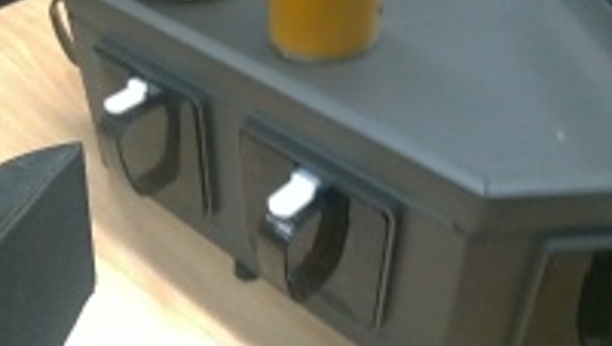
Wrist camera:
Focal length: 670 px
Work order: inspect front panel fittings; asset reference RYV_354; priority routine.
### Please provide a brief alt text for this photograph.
Grey appliance with control knobs on a wooden surface

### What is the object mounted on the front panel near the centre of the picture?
A black knob with a white tip

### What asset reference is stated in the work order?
RYV_354

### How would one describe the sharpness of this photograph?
Soft and slightly blurry

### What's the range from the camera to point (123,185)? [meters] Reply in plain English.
I'd estimate 0.455 m.

